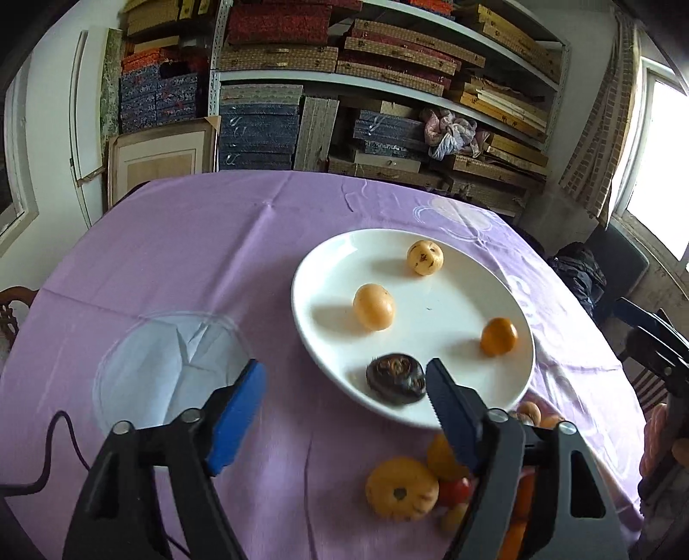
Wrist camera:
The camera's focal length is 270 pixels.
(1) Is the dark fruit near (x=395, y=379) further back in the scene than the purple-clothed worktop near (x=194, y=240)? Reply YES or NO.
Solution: NO
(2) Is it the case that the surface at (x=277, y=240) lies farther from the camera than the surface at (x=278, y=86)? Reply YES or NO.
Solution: NO
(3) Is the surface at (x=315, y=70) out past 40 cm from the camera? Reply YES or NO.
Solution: YES
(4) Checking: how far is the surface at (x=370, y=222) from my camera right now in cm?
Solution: about 43.1 cm
